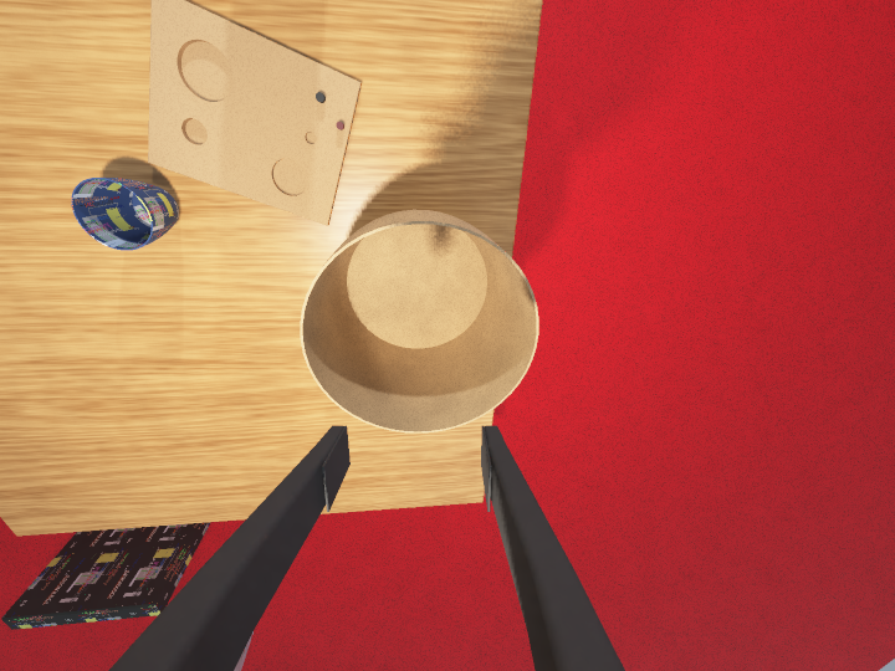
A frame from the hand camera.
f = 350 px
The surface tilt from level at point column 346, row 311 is 77 degrees.
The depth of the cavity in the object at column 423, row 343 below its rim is 5.5 inches.
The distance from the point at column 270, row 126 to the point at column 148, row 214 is 6.3 inches.
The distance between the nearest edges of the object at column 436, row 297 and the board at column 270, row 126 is 1.3 inches.
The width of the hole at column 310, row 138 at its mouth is 0.4 inches.
